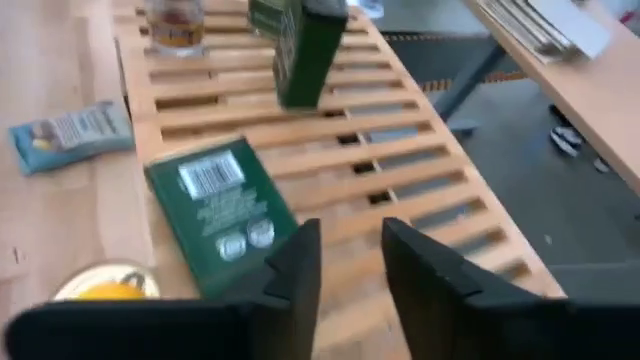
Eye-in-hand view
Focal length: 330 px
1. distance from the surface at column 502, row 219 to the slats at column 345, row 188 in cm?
13.1 cm
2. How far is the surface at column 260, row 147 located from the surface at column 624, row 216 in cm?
240.6 cm
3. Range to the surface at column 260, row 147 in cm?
23.1 cm
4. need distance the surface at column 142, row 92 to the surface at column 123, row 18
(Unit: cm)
8.5 cm
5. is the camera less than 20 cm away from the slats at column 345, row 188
No
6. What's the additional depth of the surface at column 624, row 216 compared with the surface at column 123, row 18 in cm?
157.6 cm
